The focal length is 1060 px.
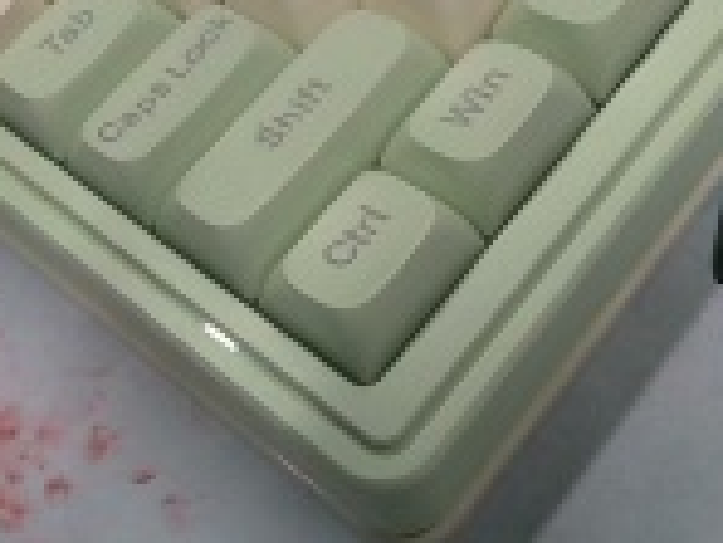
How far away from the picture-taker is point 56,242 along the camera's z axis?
141 millimetres

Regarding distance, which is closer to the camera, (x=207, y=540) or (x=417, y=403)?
(x=417, y=403)

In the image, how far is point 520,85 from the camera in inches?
5.10

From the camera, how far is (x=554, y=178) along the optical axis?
0.130m

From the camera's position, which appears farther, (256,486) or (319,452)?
(256,486)

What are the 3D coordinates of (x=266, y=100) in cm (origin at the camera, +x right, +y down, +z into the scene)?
(-1.3, -2.2, 13.6)

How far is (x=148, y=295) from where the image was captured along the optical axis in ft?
0.440

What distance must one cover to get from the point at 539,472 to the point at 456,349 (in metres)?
0.024

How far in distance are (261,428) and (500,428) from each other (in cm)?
2.9

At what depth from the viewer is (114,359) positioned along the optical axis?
158mm

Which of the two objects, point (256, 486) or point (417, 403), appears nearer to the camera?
point (417, 403)

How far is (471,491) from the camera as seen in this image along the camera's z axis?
131 mm

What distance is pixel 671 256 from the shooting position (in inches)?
5.72

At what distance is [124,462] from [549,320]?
63mm

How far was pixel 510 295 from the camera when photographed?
0.124m

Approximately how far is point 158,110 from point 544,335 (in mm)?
57

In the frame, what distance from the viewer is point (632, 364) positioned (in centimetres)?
14.0

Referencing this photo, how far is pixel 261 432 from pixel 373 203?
1.27 inches

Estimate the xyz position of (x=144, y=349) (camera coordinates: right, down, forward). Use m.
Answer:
(-0.031, 0.011, 0.150)

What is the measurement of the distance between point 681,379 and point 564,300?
22 millimetres

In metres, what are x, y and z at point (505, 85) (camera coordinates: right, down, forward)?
(0.017, -0.023, 0.130)
